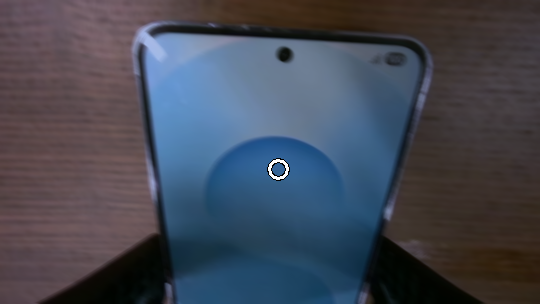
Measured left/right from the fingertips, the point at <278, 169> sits 3 millimetres to the right.
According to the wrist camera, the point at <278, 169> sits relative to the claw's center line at 35 millimetres up.
